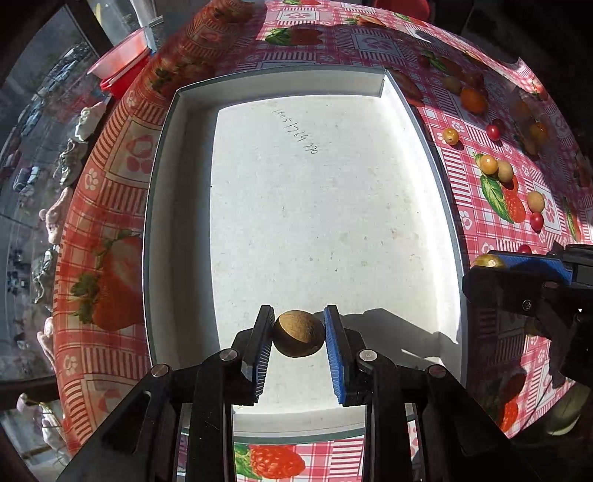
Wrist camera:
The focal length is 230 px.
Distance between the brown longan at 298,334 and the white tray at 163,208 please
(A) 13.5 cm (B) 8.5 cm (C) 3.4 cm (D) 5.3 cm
(A) 13.5 cm

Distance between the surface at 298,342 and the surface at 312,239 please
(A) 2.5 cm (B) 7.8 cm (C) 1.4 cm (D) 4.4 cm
(B) 7.8 cm

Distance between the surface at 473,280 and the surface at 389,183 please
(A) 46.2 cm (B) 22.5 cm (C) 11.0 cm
(C) 11.0 cm

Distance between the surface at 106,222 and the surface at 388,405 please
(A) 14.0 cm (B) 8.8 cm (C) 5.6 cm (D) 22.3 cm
(D) 22.3 cm

